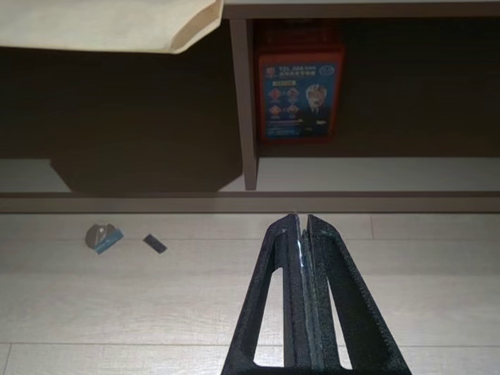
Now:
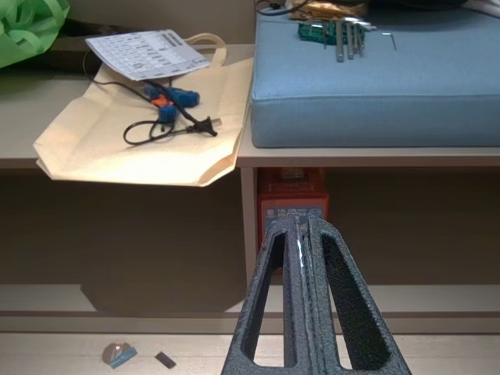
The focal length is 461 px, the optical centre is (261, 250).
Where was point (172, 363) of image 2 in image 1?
[162, 247]
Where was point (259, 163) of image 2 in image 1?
[254, 14]
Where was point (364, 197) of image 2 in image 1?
[386, 39]
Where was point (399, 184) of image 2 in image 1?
[431, 20]
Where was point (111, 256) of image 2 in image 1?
[81, 121]
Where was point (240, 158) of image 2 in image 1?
[227, 7]
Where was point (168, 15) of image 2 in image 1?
out of view
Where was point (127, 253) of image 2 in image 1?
[101, 118]
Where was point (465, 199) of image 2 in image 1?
out of view
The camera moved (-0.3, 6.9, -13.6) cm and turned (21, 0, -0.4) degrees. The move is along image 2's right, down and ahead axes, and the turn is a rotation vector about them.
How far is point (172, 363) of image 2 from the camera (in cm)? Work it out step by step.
In image 1: (162, 247)
Lens distortion: small
With the camera's turn undone = (162, 247) rotated by (-21, 0, 0.4) degrees = (155, 423)
Shift in y = 423 - 363 = 60 px
Pixels from centre = 423 - 250 = 173 px
Depth = (focal length · move down - pixels from centre · move ahead) / shift = (461 · 6.9 - 173 · (-13.6)) / 60 = (3180.9 - (-2352.8)) / 60 = 5533.7 / 60 = 92.2 cm
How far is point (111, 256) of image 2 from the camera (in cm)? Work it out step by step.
In image 1: (81, 121)
Lens distortion: small
With the camera's turn undone = (81, 121) rotated by (-21, 0, 0.4) degrees = (87, 292)
Shift in y = 292 - 256 = 36 px
Pixels from centre = 292 - 250 = 42 px
Depth = (focal length · move down - pixels from centre · move ahead) / shift = (461 · 6.9 - 42 · (-13.6)) / 36 = (3180.9 - (-571.2)) / 36 = 3752.1 / 36 = 104.2 cm
